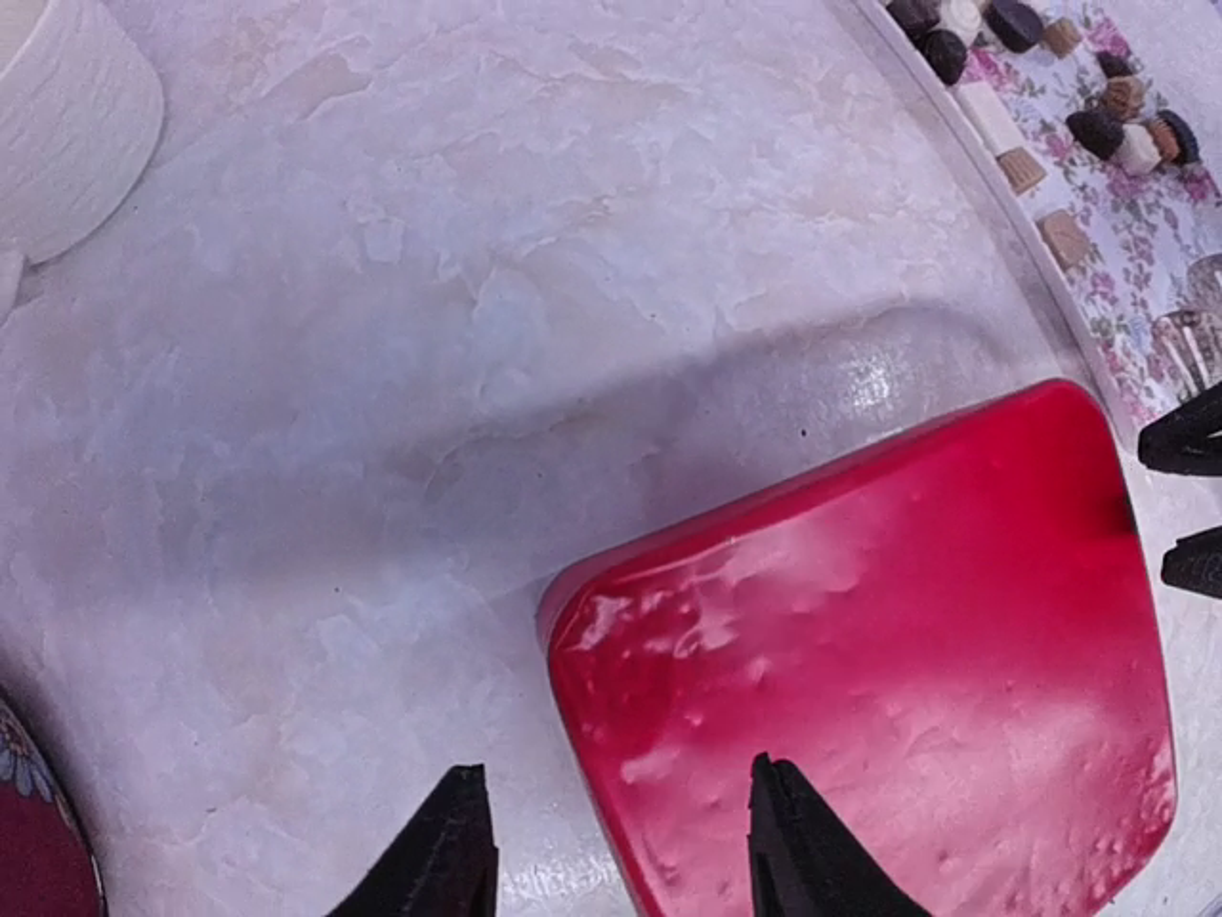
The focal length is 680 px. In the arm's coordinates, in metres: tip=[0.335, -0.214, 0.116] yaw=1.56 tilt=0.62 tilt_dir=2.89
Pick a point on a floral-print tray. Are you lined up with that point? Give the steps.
Floral-print tray: pixel (1152, 228)
Spot straight below the gripper: (586, 725)
Offset right in the picture ≈ 0.317 m
Offset up in the picture ≈ 0.193 m
Picture right, in the arm's axes = (cos(yaw), sin(yaw)) = (cos(1.56), sin(1.56)) = (0.011, 1.000)
Picture up, in the arm's axes = (-sin(yaw), cos(yaw)) = (-1.000, 0.011)
Move = offset right × picture right + offset up × picture up = 0.317 × (0.011, 1.000) + 0.193 × (-1.000, 0.011) = (-0.190, 0.319) m
Goal = tip + move = (0.335, -0.214) + (-0.190, 0.319) = (0.145, 0.105) m
Length of the move = √((-0.190)² + 0.319²) = 0.371 m
Lined up (within 0.02 m)? 0.371 ≥ 0.02, so no
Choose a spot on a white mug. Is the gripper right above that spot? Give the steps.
White mug: pixel (83, 104)
Spot straight below the gripper: (586, 725)
Offset right in the picture ≈ -0.162 m
Offset up in the picture ≈ 0.177 m
Picture right, in the arm's axes = (cos(yaw), sin(yaw)) = (cos(1.56), sin(1.56)) = (0.011, 1.000)
Picture up, in the arm's axes = (-sin(yaw), cos(yaw)) = (-1.000, 0.011)
Move = offset right × picture right + offset up × picture up = -0.162 × (0.011, 1.000) + 0.177 × (-1.000, 0.011) = (-0.179, -0.160) m
Goal = tip + move = (0.335, -0.214) + (-0.179, -0.160) = (0.156, -0.374) m
Length of the move = √((-0.179)² + (-0.160)²) = 0.240 m
Lined up (within 0.02 m)? 0.240 ≥ 0.02, so no
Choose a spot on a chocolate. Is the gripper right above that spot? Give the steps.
Chocolate: pixel (1020, 27)
Spot straight below the gripper: (586, 725)
Offset right in the picture ≈ 0.233 m
Offset up in the picture ≈ 0.290 m
Picture right, in the arm's axes = (cos(yaw), sin(yaw)) = (cos(1.56), sin(1.56)) = (0.011, 1.000)
Picture up, in the arm's axes = (-sin(yaw), cos(yaw)) = (-1.000, 0.011)
Move = offset right × picture right + offset up × picture up = 0.233 × (0.011, 1.000) + 0.290 × (-1.000, 0.011) = (-0.287, 0.236) m
Goal = tip + move = (0.335, -0.214) + (-0.287, 0.236) = (0.048, 0.022) m
Length of the move = √((-0.287)² + 0.236²) = 0.372 m
Lined up (within 0.02 m)? 0.372 ≥ 0.02, so no
